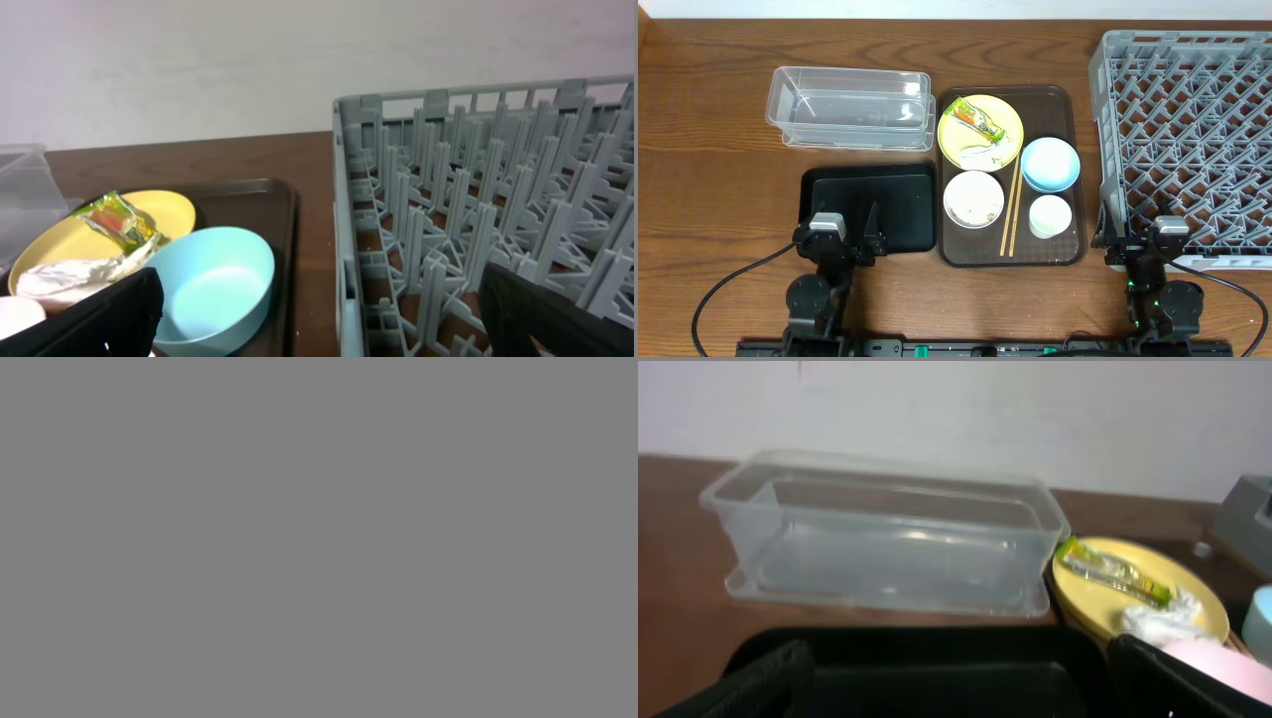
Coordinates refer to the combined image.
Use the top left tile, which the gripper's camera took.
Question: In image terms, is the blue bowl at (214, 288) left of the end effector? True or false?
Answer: True

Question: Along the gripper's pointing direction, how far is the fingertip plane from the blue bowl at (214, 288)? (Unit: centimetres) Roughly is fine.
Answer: The approach depth from the fingertips to the blue bowl at (214, 288) is about 16 centimetres.

